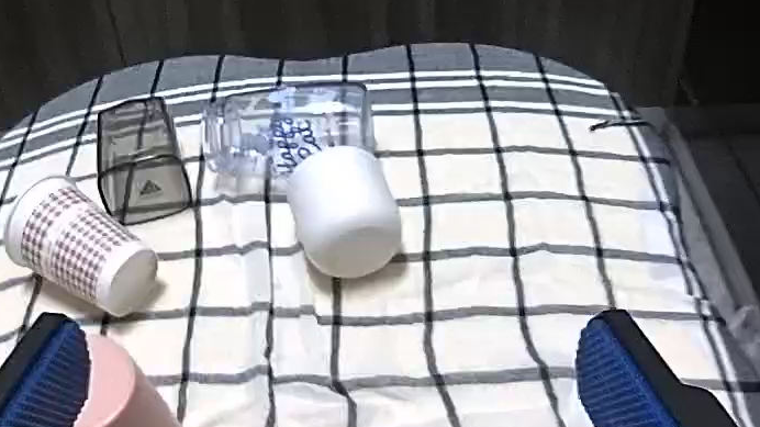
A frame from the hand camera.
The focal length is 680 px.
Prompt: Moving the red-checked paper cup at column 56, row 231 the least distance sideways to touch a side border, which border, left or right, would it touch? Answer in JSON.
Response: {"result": "left"}

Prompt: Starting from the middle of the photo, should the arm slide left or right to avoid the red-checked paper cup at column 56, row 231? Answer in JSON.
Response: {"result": "right"}

